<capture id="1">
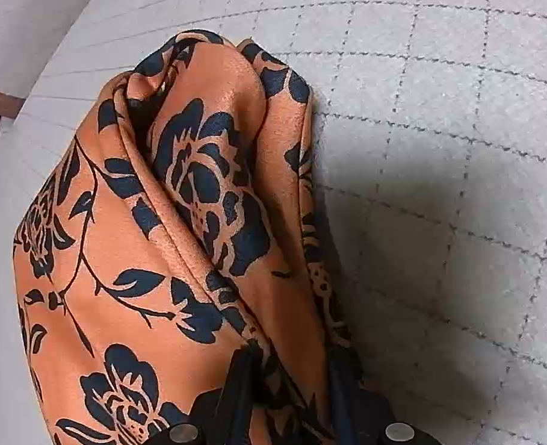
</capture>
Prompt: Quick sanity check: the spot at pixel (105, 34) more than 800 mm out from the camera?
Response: no

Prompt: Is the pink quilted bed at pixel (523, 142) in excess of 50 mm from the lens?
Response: yes

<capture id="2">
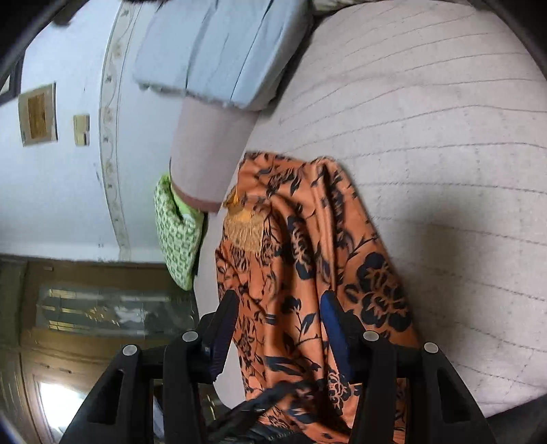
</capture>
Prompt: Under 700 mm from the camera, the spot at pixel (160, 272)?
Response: no

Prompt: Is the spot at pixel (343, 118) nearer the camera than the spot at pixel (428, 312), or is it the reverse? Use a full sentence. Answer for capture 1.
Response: The nearer to the camera, of the spot at pixel (343, 118) and the spot at pixel (428, 312), is the spot at pixel (428, 312).

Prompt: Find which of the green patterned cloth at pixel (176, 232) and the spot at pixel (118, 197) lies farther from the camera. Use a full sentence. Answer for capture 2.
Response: Seen from the camera, of the green patterned cloth at pixel (176, 232) and the spot at pixel (118, 197) the further one is the spot at pixel (118, 197).

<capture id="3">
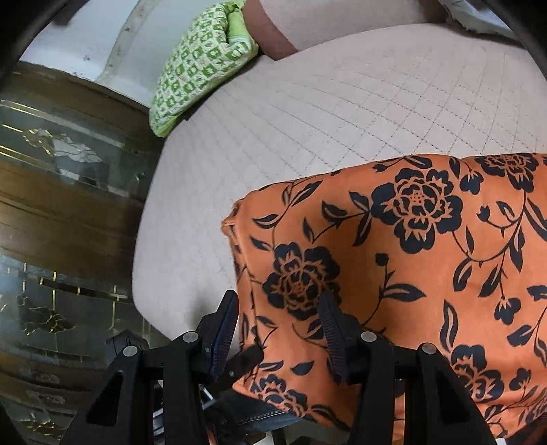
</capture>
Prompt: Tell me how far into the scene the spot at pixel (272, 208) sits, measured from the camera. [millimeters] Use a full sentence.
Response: The z-distance from the camera to the spot at pixel (272, 208) is 208 mm.

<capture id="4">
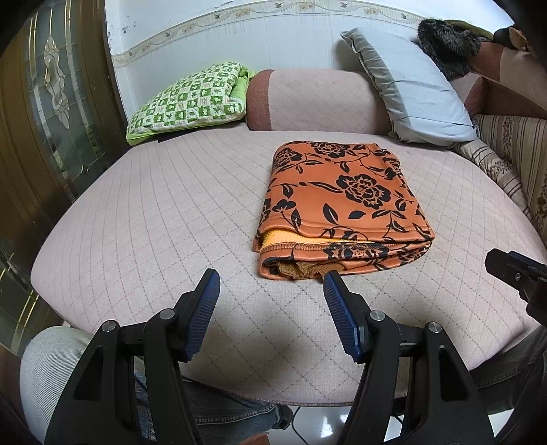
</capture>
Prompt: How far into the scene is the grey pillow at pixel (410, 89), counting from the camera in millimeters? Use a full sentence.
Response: The depth of the grey pillow at pixel (410, 89) is 452 mm.

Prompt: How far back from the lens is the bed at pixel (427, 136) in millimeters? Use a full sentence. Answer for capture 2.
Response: Seen from the camera, the bed at pixel (427, 136) lies at a depth of 112 mm.

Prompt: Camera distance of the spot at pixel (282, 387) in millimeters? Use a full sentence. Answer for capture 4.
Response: The distance between the lens and the spot at pixel (282, 387) is 156 mm.

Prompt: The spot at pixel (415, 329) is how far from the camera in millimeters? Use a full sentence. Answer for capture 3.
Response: Along the camera's viewing axis, the spot at pixel (415, 329) is 121 mm out.

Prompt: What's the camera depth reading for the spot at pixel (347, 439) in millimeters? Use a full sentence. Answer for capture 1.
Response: Measured from the camera, the spot at pixel (347, 439) is 73 mm away.

